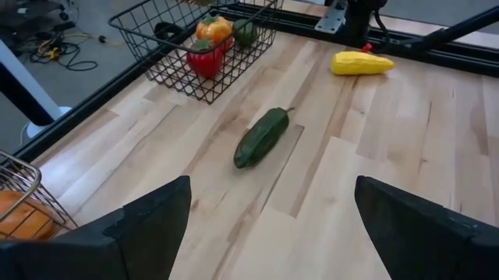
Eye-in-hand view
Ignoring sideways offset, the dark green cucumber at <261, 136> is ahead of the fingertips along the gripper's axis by 25.5 cm.
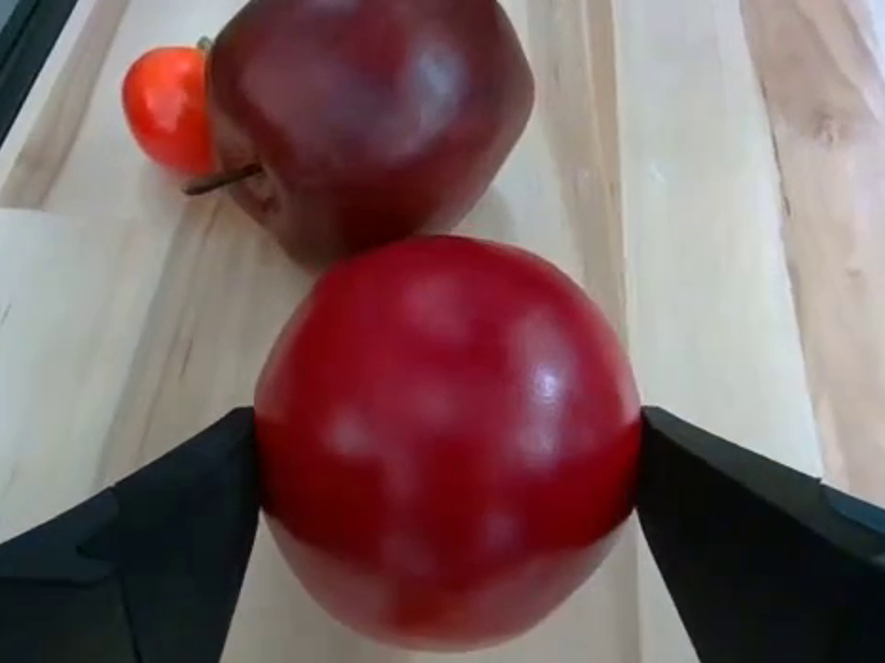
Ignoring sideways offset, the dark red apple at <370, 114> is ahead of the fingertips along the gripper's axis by 3.2 cm.
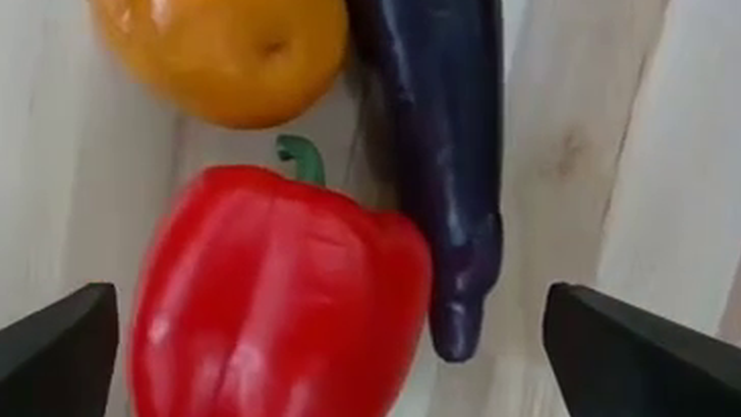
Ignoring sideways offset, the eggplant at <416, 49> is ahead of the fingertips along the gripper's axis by 7.7 cm.
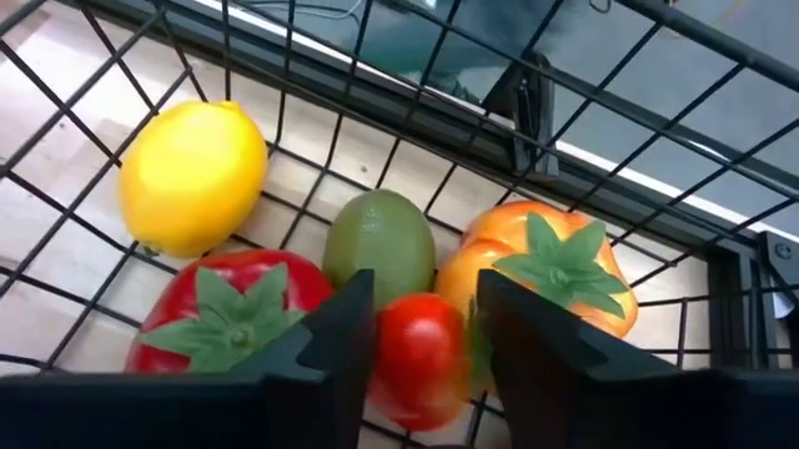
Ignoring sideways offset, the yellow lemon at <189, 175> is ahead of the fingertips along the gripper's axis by 4.9 cm.
